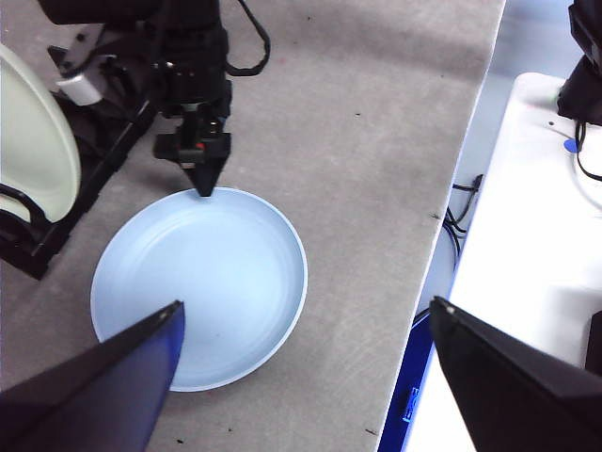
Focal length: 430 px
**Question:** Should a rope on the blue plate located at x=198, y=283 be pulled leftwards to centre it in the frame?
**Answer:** no

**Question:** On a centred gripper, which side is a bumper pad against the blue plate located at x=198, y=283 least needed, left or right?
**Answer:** right

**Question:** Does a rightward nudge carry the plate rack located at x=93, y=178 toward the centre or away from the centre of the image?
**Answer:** toward the centre

